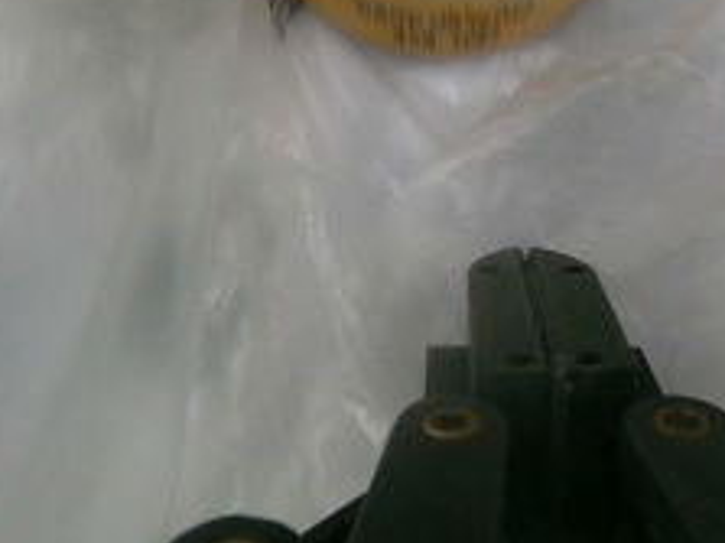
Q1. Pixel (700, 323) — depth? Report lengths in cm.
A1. About 13 cm from the camera.

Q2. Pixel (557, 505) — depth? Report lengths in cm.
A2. About 8 cm from the camera.

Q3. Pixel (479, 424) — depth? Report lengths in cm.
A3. About 7 cm from the camera.

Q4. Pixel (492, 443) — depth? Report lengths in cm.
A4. About 7 cm from the camera.

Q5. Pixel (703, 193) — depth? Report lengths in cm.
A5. About 13 cm from the camera.

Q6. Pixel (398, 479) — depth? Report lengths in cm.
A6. About 6 cm from the camera.

